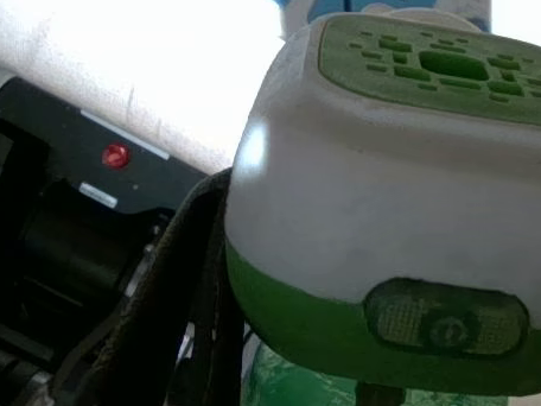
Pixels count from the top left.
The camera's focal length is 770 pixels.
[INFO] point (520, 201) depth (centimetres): 8.3
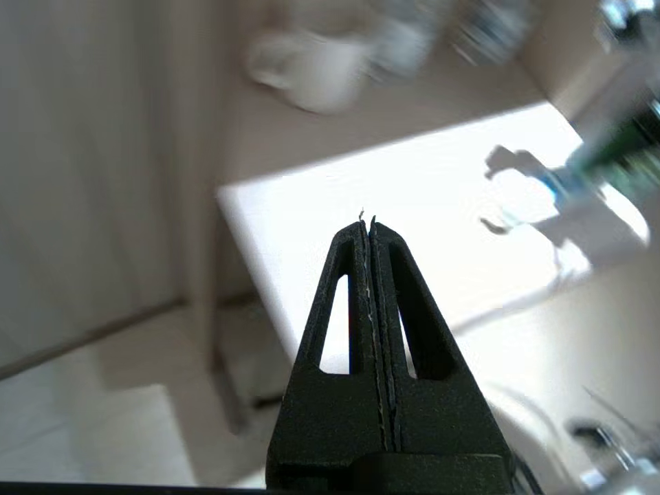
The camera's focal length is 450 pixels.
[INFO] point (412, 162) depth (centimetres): 50.8
